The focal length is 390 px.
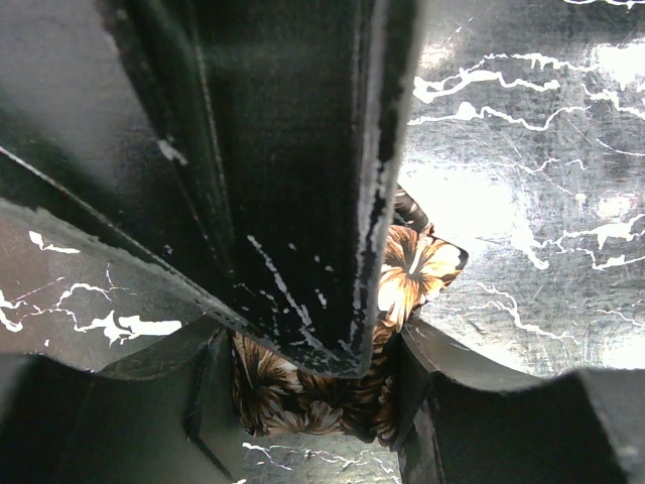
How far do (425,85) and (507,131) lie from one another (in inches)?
1.51

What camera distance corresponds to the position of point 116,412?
4.9 cm

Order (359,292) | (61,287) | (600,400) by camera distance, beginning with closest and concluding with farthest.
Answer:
1. (600,400)
2. (359,292)
3. (61,287)

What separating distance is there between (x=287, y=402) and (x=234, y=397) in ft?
0.049

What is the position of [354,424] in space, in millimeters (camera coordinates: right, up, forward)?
(8, -47, 103)

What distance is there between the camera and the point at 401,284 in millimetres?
101

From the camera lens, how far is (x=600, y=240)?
0.163 m

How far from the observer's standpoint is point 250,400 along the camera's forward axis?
104 millimetres

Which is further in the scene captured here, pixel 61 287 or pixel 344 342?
pixel 61 287

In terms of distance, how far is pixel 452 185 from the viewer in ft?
0.520

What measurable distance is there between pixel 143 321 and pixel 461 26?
173mm

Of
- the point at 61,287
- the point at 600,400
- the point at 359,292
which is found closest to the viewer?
the point at 600,400

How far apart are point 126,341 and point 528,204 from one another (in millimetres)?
171

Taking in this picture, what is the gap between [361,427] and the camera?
103 mm

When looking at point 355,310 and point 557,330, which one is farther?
point 557,330

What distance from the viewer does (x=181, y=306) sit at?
153 millimetres

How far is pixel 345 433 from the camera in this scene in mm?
109

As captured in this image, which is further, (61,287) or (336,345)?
(61,287)

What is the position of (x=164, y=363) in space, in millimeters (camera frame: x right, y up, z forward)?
(-31, -23, 75)

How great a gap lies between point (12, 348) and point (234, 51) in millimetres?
167

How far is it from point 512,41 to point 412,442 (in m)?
0.156

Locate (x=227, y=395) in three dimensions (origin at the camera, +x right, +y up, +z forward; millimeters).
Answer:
(-24, -37, 98)

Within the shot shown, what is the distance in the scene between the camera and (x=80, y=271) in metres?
0.151
